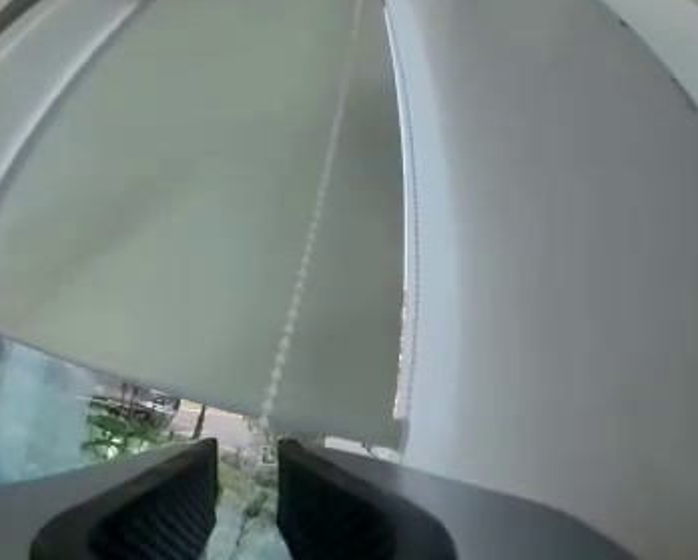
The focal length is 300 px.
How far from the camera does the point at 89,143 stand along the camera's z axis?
32.8 cm

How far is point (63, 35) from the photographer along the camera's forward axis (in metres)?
0.43

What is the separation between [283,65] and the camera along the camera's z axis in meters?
0.34

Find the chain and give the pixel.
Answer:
[309, 247]

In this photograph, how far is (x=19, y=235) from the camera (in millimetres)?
267

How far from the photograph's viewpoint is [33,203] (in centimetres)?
29.0

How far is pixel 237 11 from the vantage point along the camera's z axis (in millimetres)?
444
